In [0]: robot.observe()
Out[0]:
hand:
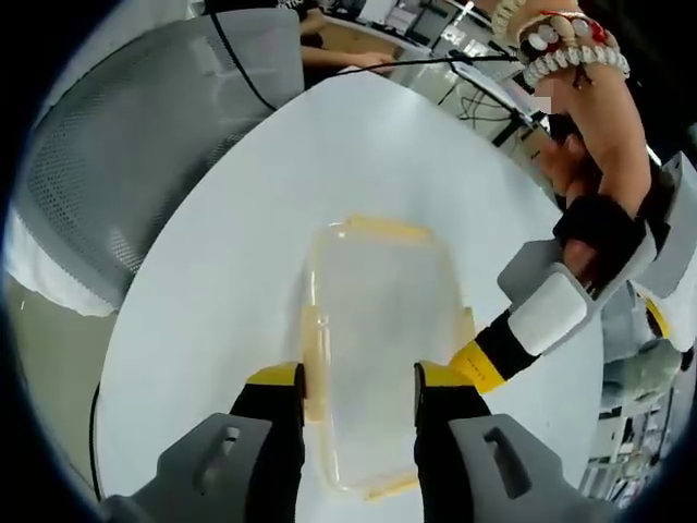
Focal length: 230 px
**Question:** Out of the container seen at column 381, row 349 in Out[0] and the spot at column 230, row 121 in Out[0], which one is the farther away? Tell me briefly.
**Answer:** The spot at column 230, row 121 in Out[0] lies farther out.

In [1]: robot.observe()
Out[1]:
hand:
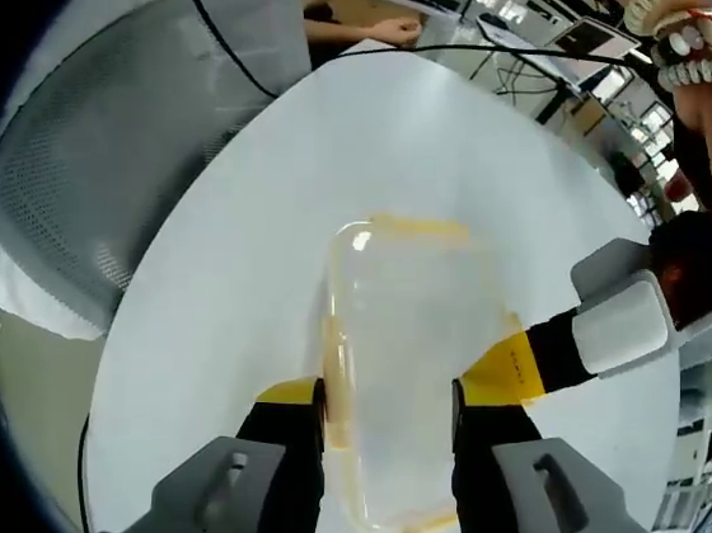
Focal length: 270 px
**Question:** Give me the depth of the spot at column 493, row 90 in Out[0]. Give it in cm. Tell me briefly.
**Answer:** The spot at column 493, row 90 in Out[0] sits about 40.6 centimetres away.

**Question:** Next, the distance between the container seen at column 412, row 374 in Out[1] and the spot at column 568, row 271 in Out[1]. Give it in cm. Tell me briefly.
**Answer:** The distance is about 27.1 centimetres.

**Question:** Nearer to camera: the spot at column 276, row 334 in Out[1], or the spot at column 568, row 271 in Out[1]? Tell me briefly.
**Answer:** The spot at column 276, row 334 in Out[1].

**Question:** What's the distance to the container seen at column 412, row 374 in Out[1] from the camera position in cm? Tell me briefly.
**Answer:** The depth is 18.7 centimetres.

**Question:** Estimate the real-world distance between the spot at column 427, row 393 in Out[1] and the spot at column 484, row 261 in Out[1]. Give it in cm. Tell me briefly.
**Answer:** The distance is about 14.2 centimetres.

